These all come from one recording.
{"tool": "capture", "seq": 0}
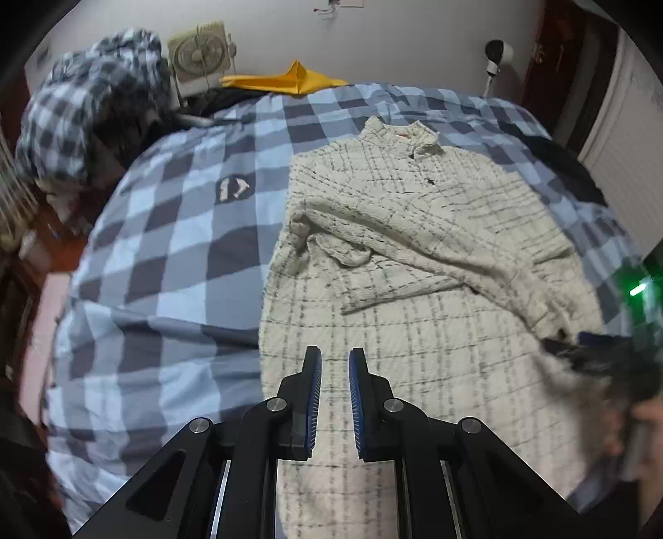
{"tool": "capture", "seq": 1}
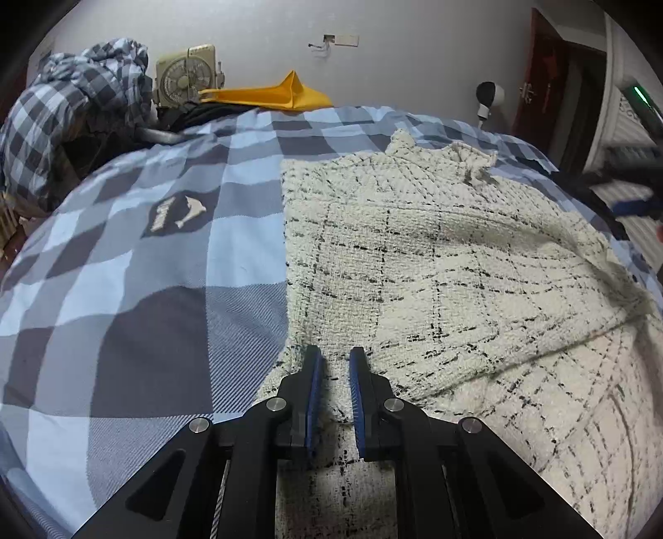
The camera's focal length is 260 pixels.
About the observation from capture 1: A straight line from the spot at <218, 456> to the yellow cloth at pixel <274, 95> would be 27.1 inches long.
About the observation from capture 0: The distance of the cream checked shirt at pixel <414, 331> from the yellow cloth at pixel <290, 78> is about 31.2 inches.
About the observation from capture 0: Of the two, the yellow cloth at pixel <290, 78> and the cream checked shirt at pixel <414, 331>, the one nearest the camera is the cream checked shirt.
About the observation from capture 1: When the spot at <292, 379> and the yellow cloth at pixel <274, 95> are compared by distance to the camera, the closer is the spot at <292, 379>.
